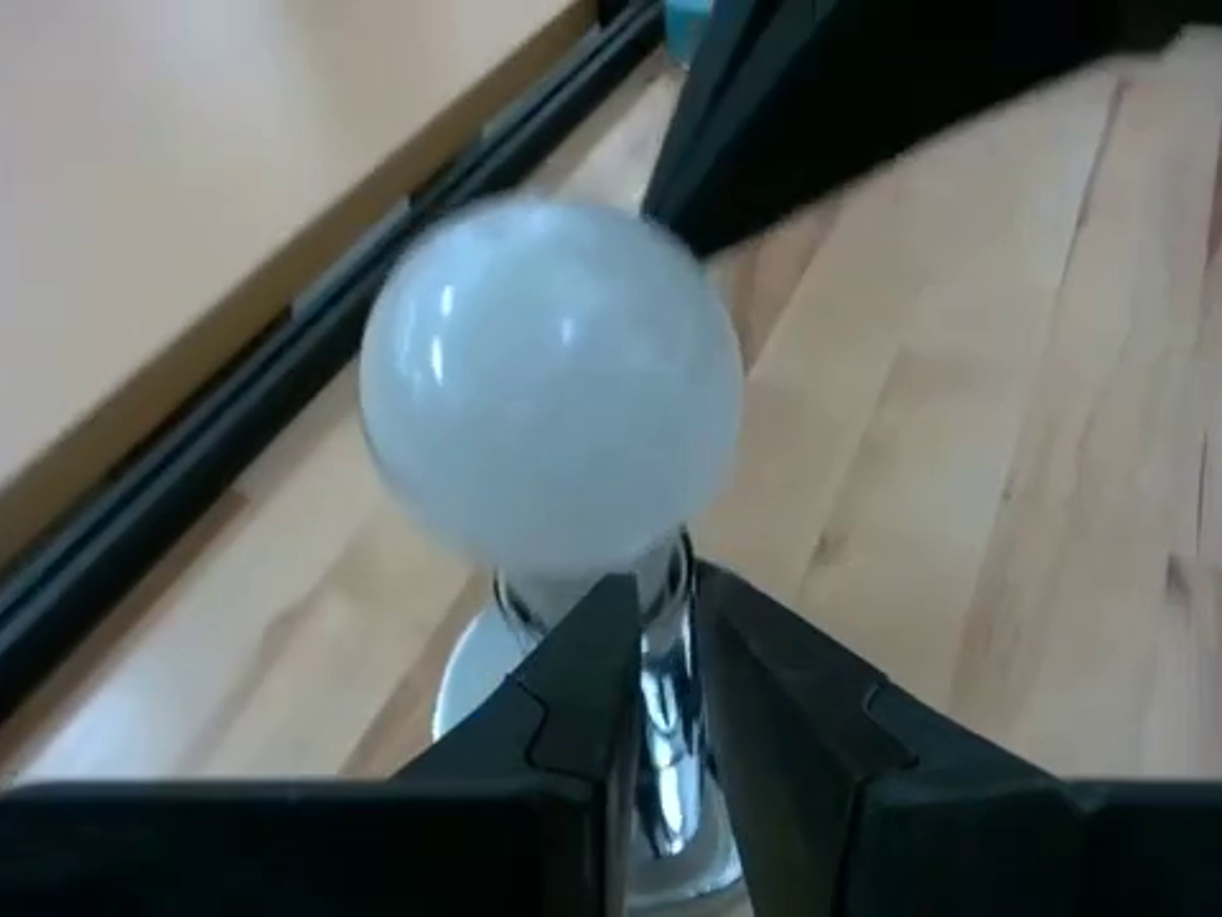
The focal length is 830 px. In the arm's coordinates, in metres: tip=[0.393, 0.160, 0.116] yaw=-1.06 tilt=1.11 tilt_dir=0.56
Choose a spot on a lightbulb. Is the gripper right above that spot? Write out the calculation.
Lightbulb: pixel (548, 383)
Spot straight below the gripper: (689, 866)
Offset right in the picture ~ -0.014 m
Offset up in the picture ~ 0.017 m
Picture right, in the arm's axes = (cos(yaw), sin(yaw)) = (cos(-1.06), sin(-1.06)) = (0.489, -0.872)
Picture up, in the arm's axes = (-sin(yaw), cos(yaw)) = (0.872, 0.489)
Move = offset right * picture right + offset up * picture up = -0.014 * (0.489, -0.872) + 0.017 * (0.872, 0.489) = (0.008, 0.021) m
Goal = tip + move = (0.393, 0.160) + (0.008, 0.021) = (0.401, 0.181) m
Length of the move = sqrt(0.008**2 + 0.021**2) = 0.022 m
Lined up (within 0.02 m)? 0.022 >= 0.02, so no
